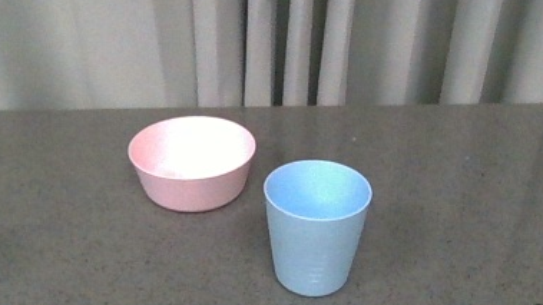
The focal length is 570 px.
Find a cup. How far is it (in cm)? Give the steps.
Pixel: (318, 199)
Opposite edges: (318, 161), (318, 295)
Apparent span = 295 - 161 = 134 px
Real span ~ 10.2 cm
Distance = focal length * real span / apparent span = 570 * 10.2 / 134 = 43.4 cm
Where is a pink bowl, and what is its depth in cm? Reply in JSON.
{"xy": [191, 161], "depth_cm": 59.4}
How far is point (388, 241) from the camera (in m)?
0.487
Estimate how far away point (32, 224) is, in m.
0.513
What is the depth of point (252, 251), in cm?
47.7
